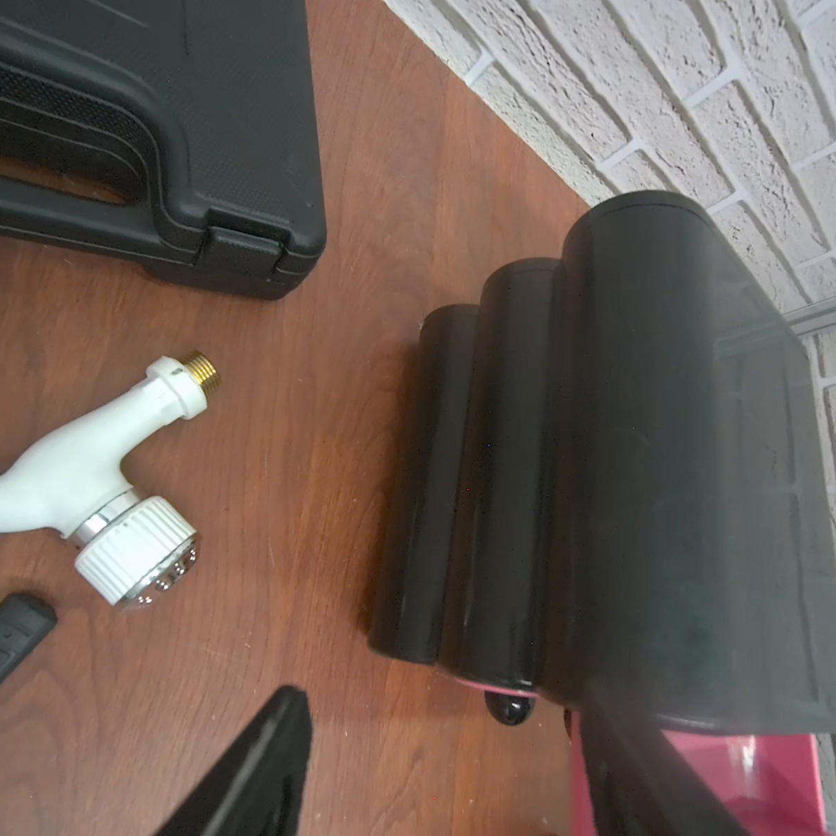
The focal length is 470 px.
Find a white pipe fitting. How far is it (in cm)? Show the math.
Pixel: (64, 489)
Opposite edges: (53, 431), (132, 601)
Size in the image = sqrt((132 - 53)**2 + (601 - 431)**2) = 187 px
True size ~ 6.8 cm
Distance from the camera = focal length * true size / size in the image = 470 * 6.8 / 187 = 17.1 cm
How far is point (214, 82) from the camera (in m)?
0.196
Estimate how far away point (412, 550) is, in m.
0.245
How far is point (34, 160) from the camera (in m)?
0.194
